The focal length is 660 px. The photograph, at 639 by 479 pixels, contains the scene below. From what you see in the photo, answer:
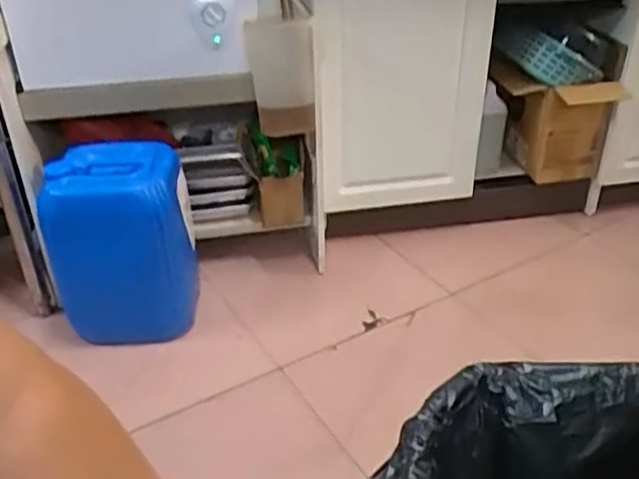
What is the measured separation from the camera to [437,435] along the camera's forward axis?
20.71 inches

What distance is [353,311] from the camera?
63.27 inches

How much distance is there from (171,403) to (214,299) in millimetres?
300

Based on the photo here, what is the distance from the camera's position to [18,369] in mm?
360

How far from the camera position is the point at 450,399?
1.775 ft

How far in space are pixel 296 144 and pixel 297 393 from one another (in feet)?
2.04

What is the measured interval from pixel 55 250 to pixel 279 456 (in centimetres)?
65.9

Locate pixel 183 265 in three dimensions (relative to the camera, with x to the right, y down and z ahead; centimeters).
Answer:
(-31.0, 5.9, 151.4)

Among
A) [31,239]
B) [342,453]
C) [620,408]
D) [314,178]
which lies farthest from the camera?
[314,178]

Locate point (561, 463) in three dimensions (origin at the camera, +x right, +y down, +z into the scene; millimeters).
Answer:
(201, 186, 549)

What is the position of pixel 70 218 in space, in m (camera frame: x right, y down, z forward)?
(-0.543, -0.045, 1.438)

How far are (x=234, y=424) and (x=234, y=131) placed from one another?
79.9cm

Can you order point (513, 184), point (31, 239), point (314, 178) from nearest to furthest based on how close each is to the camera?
point (31, 239) → point (314, 178) → point (513, 184)

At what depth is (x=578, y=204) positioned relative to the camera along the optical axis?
1947 mm

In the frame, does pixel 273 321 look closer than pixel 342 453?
No

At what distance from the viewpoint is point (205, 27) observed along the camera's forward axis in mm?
1550

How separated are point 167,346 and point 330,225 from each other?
1.901 feet

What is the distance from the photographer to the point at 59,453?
37.9 centimetres

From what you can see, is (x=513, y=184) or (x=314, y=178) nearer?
(x=314, y=178)

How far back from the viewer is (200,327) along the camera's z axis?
1.62 meters

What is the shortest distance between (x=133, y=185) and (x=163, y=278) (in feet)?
0.75

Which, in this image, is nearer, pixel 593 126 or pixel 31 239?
pixel 31 239

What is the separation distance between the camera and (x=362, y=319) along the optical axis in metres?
1.56
